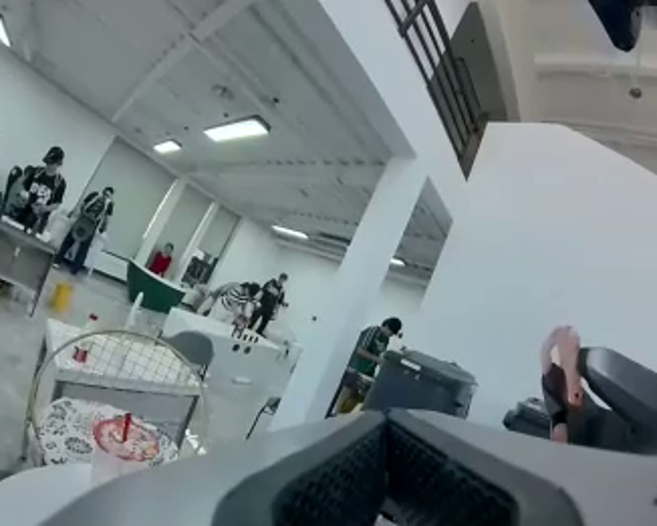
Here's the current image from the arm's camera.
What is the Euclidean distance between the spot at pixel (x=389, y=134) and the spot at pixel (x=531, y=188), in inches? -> 58 in
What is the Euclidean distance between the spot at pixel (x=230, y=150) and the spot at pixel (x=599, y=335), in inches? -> 188 in
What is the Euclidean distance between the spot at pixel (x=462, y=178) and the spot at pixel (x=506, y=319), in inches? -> 54 in
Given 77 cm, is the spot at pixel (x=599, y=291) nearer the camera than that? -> no
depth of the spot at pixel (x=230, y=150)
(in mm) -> 4204 mm
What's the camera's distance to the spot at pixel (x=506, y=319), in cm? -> 212 cm
